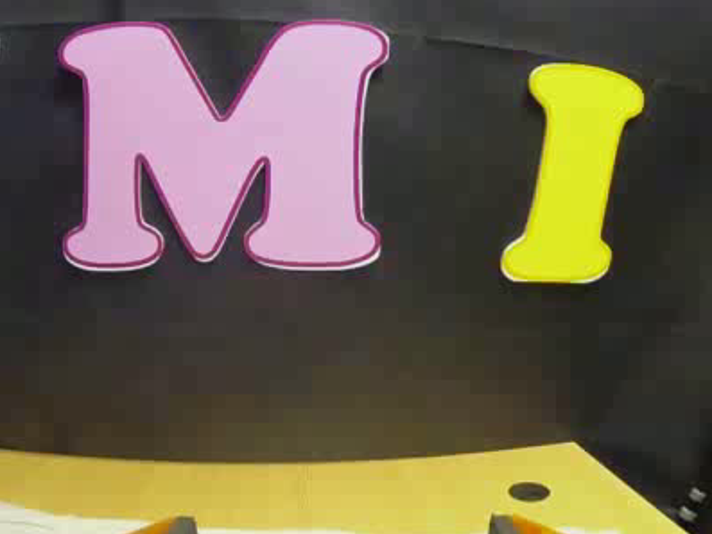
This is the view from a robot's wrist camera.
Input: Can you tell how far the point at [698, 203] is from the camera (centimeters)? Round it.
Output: about 68 cm
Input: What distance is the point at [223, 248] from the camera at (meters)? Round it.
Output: about 0.60 m
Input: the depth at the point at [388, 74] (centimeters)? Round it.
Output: about 56 cm
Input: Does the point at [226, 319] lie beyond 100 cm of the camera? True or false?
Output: false
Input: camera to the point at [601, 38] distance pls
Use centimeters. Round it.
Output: about 58 cm
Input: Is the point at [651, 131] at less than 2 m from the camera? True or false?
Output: true
